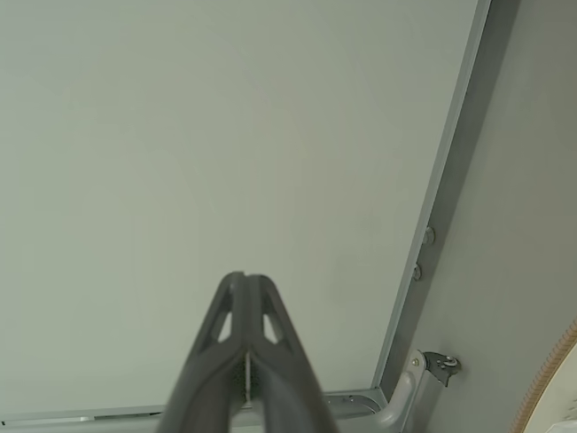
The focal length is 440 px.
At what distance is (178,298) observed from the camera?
796mm

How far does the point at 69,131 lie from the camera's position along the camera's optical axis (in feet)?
2.04

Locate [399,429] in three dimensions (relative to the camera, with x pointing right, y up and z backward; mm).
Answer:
(226, -435, -894)

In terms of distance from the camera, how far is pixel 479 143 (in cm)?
79.4

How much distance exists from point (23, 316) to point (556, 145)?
0.90 m

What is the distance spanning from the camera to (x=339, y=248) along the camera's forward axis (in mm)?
822

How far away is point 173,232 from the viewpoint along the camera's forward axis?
0.73m

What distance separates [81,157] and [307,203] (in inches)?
14.75

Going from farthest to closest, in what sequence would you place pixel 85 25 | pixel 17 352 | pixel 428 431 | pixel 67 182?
pixel 428 431, pixel 17 352, pixel 67 182, pixel 85 25

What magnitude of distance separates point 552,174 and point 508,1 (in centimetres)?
29.0

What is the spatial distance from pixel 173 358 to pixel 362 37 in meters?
0.67

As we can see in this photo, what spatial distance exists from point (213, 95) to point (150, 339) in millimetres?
485

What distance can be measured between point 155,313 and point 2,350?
1.024ft

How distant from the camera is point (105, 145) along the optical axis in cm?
64.2

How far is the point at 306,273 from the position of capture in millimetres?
836

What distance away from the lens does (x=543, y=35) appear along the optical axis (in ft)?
2.18

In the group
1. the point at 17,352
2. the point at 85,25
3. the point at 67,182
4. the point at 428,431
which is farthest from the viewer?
the point at 428,431

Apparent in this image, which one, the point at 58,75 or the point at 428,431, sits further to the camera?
the point at 428,431

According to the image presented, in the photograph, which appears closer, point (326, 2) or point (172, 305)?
point (326, 2)

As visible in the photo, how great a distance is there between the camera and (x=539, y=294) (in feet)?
2.17

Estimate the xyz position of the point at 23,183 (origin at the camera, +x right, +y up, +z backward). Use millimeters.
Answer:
(-411, 53, -634)

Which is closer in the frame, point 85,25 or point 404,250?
point 85,25

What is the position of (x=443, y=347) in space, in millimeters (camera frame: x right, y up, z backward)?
(304, -260, -886)
